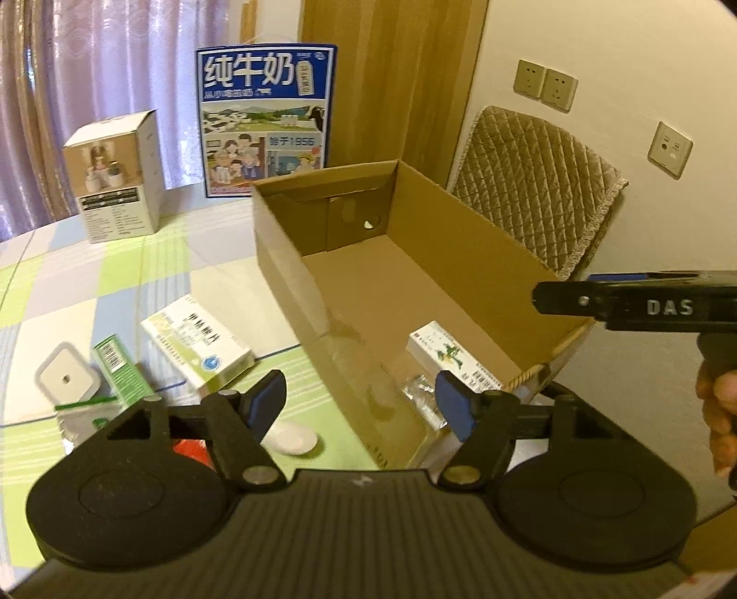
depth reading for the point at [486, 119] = 0.748 meters.
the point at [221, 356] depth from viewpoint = 0.317 meters.
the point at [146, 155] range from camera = 0.429 meters.
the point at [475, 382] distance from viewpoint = 0.328 meters.
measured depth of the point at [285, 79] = 0.457 meters.
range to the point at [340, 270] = 0.472 meters.
